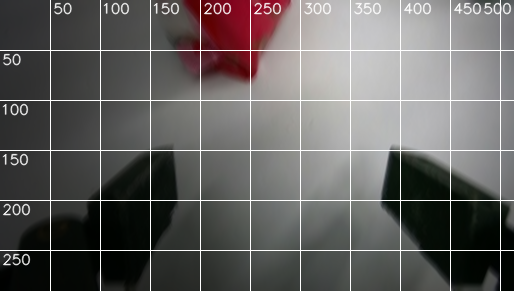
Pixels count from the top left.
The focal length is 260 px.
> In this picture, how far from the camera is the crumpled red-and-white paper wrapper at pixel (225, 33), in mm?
110
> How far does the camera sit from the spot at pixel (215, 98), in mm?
143
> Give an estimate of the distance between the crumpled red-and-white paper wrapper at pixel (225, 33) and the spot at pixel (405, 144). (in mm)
105
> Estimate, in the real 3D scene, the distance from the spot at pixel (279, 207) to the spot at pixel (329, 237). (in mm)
25
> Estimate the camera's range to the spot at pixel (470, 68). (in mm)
163
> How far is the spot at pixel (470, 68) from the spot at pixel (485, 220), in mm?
145
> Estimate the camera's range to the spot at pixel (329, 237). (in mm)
114
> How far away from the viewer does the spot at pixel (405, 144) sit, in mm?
136
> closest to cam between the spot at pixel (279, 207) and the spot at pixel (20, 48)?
spot at pixel (279, 207)
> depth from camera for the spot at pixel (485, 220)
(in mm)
62
